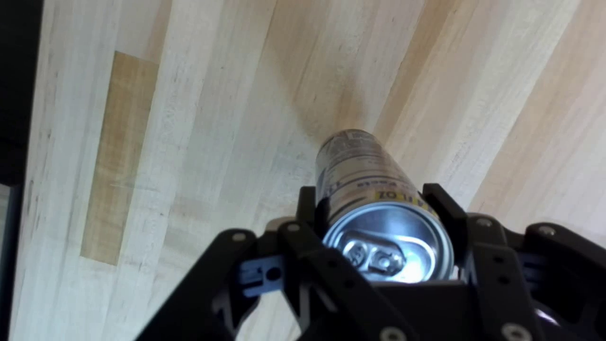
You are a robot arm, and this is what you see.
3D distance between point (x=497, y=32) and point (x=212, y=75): 21 centimetres
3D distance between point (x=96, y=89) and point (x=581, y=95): 37 centimetres
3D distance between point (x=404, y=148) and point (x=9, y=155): 33 centimetres
